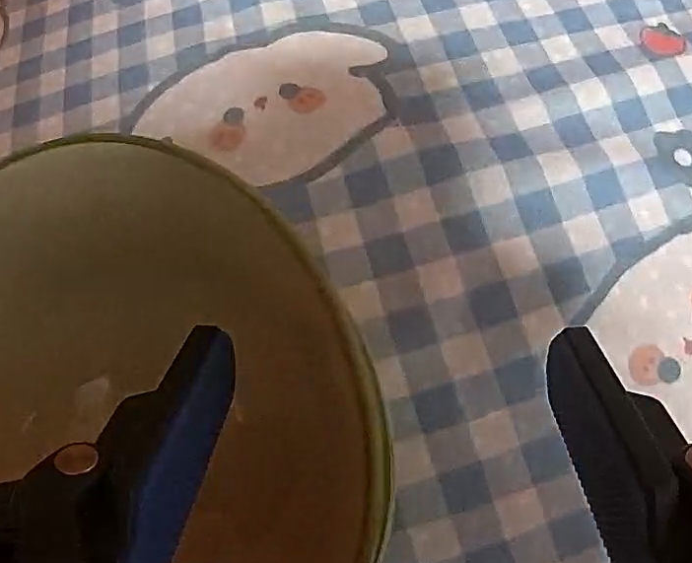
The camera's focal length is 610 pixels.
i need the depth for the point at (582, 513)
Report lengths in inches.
Around 7.3in.

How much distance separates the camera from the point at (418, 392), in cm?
It's about 20.3cm away.

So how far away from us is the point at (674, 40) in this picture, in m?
About 0.241m.

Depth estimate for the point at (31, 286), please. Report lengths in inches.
Close to 5.5in.

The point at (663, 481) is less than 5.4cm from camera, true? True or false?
False

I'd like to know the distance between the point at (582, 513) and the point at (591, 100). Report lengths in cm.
16.6cm or so.

